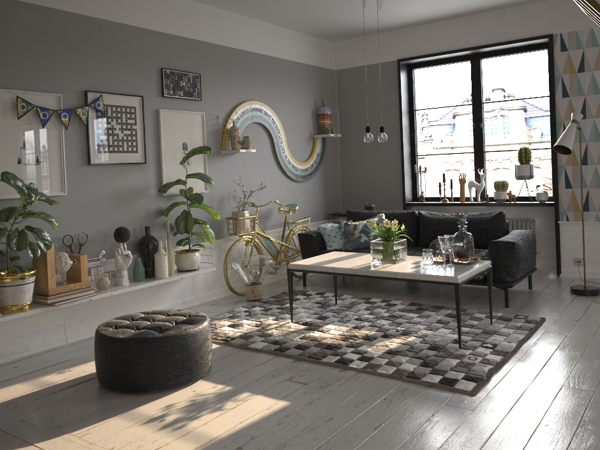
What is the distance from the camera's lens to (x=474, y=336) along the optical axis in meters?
4.19

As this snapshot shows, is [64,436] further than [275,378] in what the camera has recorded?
No

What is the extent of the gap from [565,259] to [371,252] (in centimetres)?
286

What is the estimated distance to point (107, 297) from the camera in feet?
15.7

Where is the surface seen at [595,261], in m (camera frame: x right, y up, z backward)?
(3.12, -0.38, -6.05)

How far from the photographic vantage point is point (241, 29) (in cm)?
604

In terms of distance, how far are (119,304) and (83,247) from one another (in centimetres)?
62

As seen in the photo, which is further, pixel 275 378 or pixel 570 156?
pixel 570 156

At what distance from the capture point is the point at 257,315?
502 centimetres

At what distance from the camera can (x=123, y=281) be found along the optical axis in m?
4.67

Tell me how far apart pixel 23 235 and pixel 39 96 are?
1145mm

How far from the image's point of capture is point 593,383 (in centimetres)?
329

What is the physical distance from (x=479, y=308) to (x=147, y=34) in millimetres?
3847

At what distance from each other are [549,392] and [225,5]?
452 cm

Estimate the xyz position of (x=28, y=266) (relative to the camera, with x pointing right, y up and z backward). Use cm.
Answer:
(-202, -31, -421)

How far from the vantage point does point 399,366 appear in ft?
11.9

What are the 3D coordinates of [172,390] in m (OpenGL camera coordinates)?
(-0.76, -0.98, -3.43)

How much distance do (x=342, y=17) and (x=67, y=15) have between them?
10.3 ft

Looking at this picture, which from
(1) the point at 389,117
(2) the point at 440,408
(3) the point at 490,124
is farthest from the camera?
(3) the point at 490,124

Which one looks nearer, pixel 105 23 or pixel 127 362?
pixel 127 362

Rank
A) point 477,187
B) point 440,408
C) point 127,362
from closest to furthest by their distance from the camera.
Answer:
point 440,408 < point 127,362 < point 477,187

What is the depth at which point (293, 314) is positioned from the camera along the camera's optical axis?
4999 millimetres

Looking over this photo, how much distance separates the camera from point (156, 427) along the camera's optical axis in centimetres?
296
